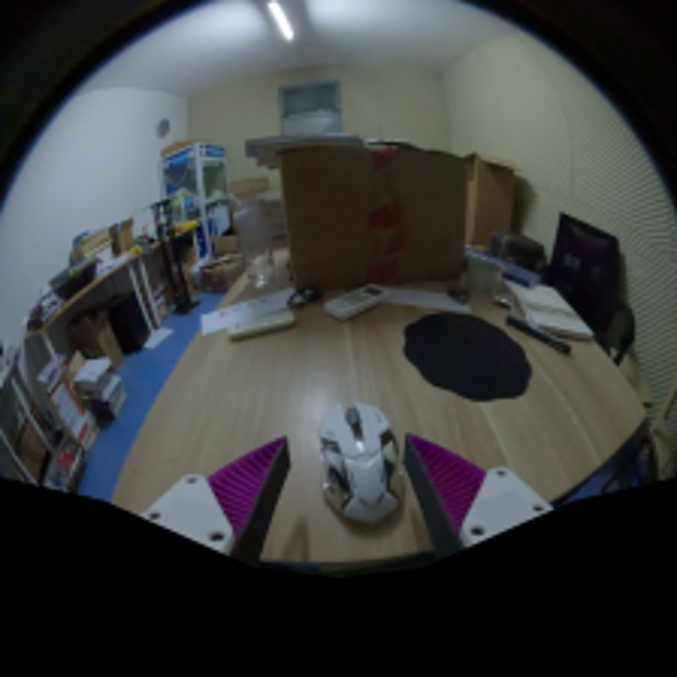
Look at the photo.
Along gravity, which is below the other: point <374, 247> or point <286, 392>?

point <286, 392>

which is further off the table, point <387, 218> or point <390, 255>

point <387, 218>

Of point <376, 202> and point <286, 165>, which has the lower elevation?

point <376, 202>

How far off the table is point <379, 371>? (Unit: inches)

0.0

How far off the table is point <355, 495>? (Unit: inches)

1.2

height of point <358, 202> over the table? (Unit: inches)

7.3

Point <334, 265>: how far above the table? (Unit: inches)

2.1

